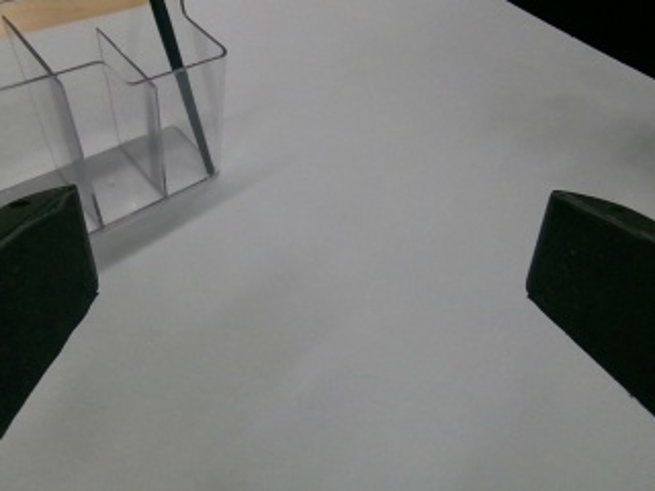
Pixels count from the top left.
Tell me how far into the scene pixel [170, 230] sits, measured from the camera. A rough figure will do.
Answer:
10in
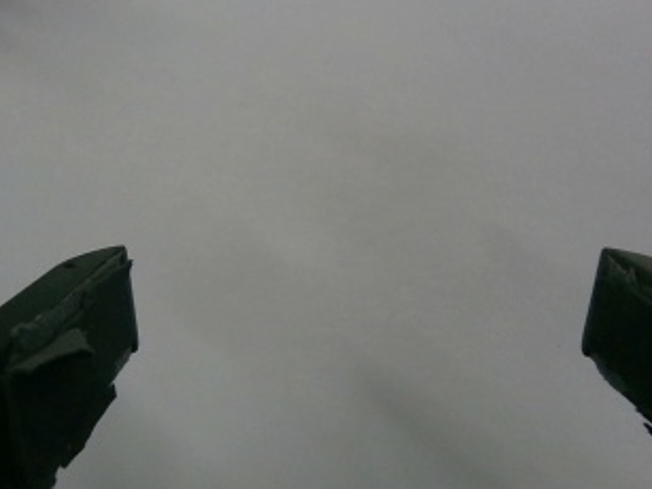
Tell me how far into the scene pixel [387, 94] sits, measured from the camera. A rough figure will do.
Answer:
9in
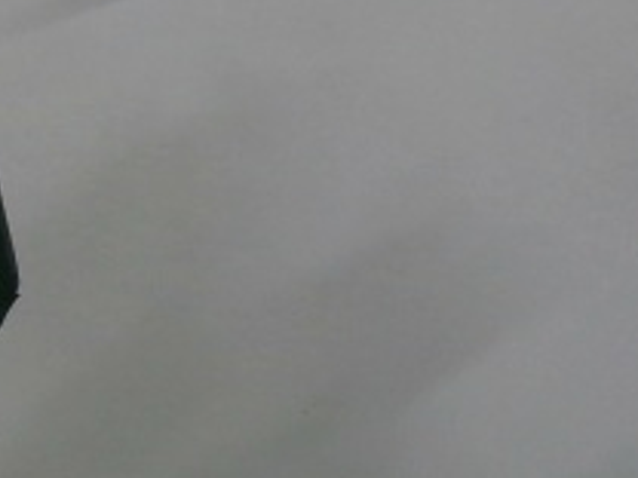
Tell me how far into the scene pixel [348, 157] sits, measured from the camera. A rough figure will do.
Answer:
8in
